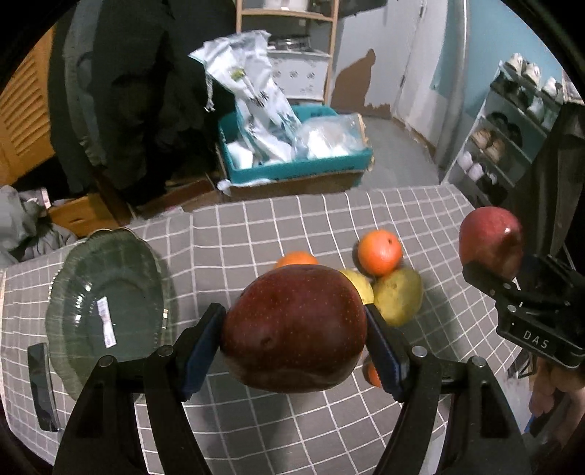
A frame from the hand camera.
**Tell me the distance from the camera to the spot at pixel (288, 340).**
7.7 cm.

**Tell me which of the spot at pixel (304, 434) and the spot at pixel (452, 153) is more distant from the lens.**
The spot at pixel (452, 153).

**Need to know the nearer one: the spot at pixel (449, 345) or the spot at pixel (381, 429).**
The spot at pixel (381, 429).

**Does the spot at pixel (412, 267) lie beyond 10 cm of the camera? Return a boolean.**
True

